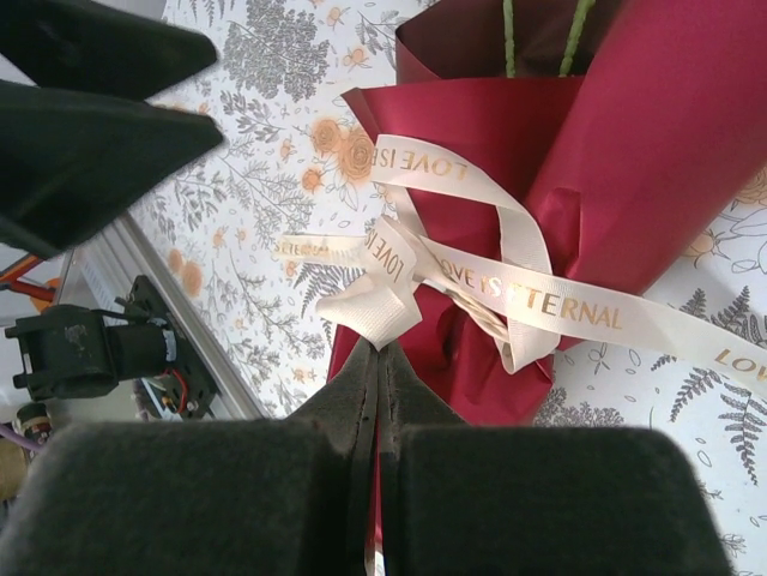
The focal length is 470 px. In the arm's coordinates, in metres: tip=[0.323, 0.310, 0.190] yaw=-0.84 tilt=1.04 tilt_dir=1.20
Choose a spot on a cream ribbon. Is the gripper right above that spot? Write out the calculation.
Cream ribbon: at (502, 288)
Where the gripper would land: (503, 328)
Offset right in the image ≈ 0.000 m
Offset up in the image ≈ 0.019 m
Image right, in the arm's axes = (cos(yaw), sin(yaw)) = (cos(-0.84), sin(-0.84)) = (0.667, -0.745)
Image up, in the arm's axes = (-sin(yaw), cos(yaw)) = (0.745, 0.667)
Move = offset right × image right + offset up × image up = 0.000 × (0.667, -0.745) + 0.019 × (0.745, 0.667) = (0.014, 0.013) m
New position = tip + move = (0.323, 0.310) + (0.014, 0.013) = (0.337, 0.323) m
Length of the move = √(0.014² + 0.013²) = 0.019 m
Lined up (within 0.02 m)? 0.019 < 0.02, so yes
